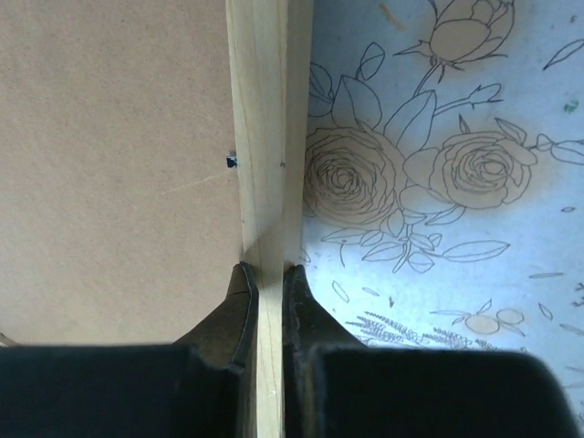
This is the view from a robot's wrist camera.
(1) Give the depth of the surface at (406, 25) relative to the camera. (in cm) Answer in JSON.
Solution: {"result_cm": 10.1}
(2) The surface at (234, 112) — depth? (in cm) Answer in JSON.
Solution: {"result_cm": 12.4}
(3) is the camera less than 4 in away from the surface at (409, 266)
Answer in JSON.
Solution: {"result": false}
